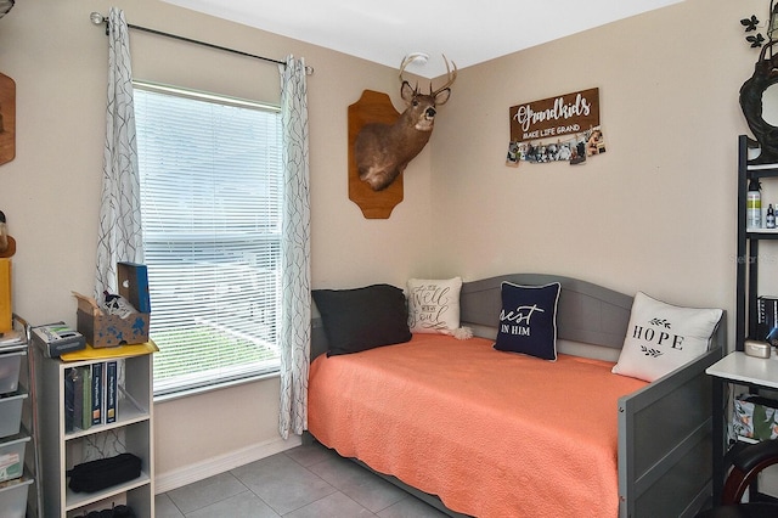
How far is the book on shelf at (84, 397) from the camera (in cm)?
205.5
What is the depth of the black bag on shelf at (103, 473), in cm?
215.6
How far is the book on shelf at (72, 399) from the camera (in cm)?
207.4
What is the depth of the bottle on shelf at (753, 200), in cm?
234.2
